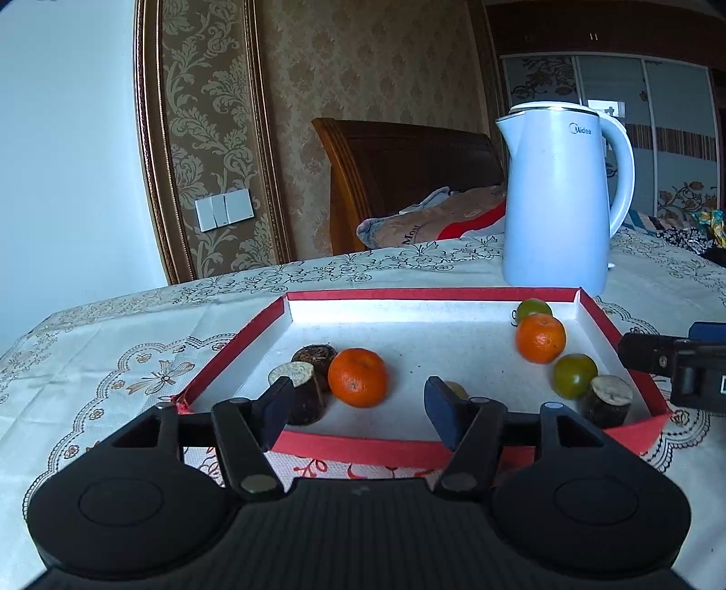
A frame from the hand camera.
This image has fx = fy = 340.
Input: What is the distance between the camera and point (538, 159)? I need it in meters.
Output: about 0.32 m
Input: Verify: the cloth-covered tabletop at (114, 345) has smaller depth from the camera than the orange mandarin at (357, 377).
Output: no
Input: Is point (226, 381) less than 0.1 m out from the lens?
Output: no
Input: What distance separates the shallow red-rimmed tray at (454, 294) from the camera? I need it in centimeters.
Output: about 33 cm
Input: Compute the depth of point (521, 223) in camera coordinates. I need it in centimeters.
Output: about 37 cm
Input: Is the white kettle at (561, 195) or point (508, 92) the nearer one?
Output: the white kettle at (561, 195)
